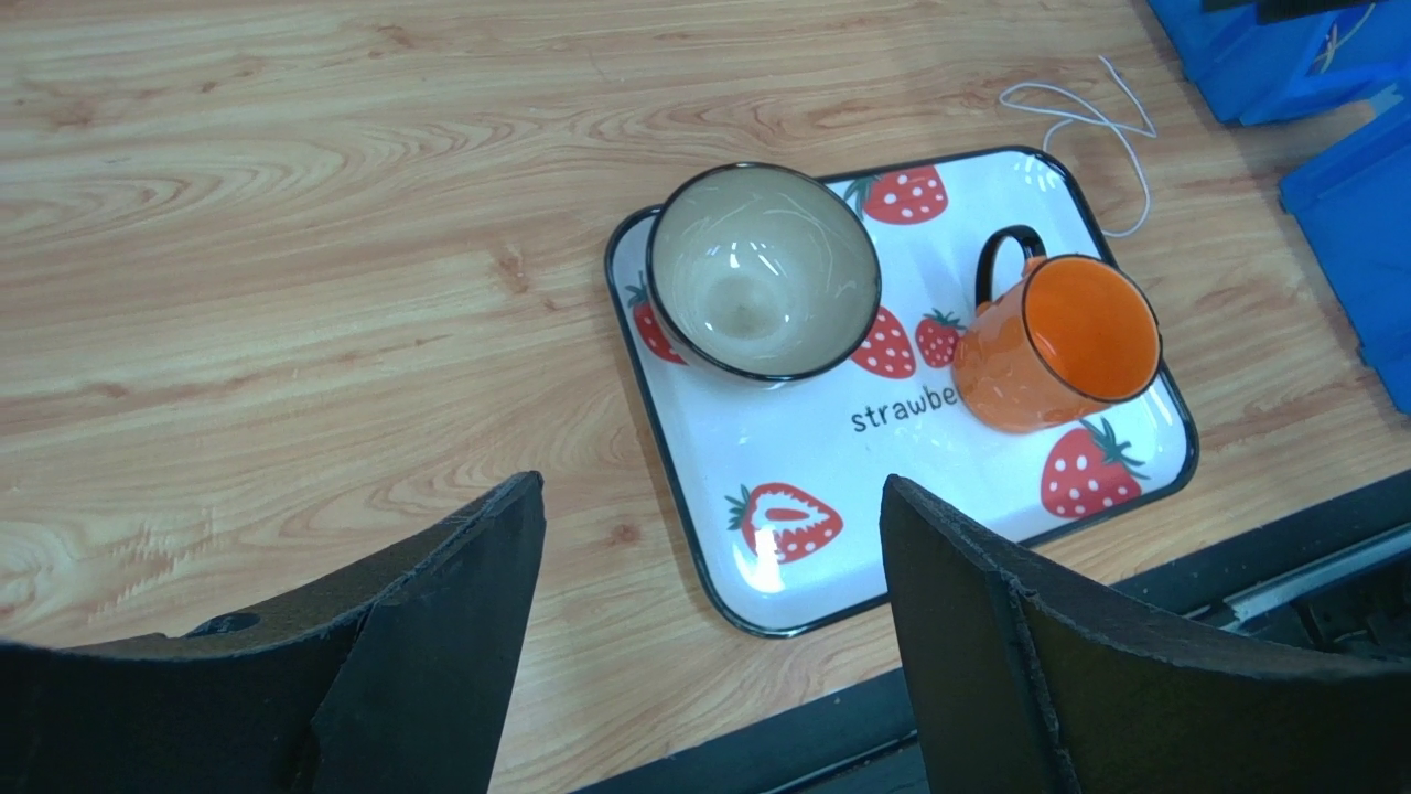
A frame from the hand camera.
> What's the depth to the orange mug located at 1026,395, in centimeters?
40.8 centimeters, roughly.
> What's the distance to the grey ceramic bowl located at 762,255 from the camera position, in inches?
Approximately 17.2 inches.
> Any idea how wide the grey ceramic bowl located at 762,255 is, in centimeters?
Best guess: 12.8 centimeters.
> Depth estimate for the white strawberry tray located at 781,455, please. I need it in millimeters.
The depth is 425 millimeters.
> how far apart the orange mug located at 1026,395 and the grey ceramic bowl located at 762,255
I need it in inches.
I get 6.9 inches.
